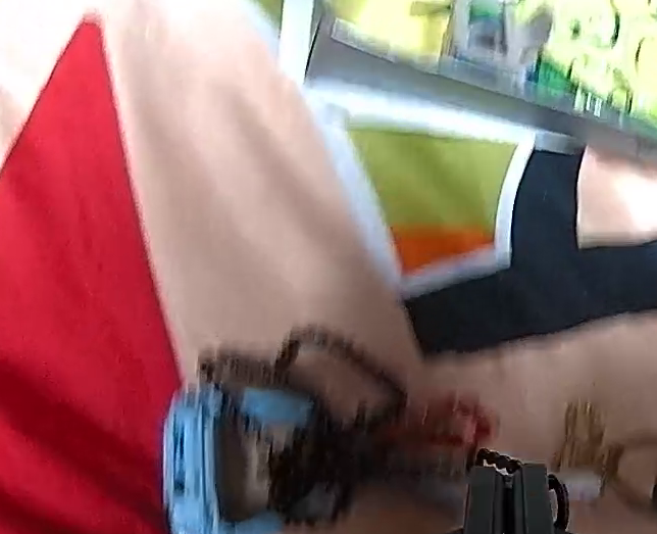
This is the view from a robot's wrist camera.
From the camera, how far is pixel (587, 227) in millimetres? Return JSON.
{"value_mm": 299}
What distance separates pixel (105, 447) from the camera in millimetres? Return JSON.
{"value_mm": 214}
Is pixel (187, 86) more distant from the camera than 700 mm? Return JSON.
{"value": false}
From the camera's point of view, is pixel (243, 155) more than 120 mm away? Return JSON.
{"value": true}
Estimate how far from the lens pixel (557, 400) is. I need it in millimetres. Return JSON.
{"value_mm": 270}
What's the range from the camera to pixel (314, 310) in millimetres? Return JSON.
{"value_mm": 265}
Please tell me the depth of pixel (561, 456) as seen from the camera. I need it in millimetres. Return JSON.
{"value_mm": 260}
